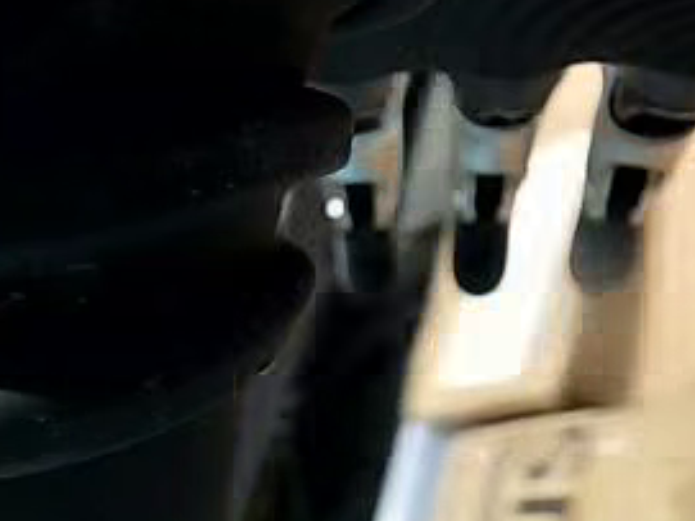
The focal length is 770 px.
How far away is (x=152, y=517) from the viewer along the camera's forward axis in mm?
73

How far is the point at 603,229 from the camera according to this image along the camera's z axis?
0.500 feet

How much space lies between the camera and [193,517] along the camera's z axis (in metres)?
0.08

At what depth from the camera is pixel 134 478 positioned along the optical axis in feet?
0.23

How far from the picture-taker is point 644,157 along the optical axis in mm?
134

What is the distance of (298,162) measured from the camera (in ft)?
0.22

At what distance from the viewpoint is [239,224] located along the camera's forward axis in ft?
0.21

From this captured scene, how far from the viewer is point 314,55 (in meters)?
0.07
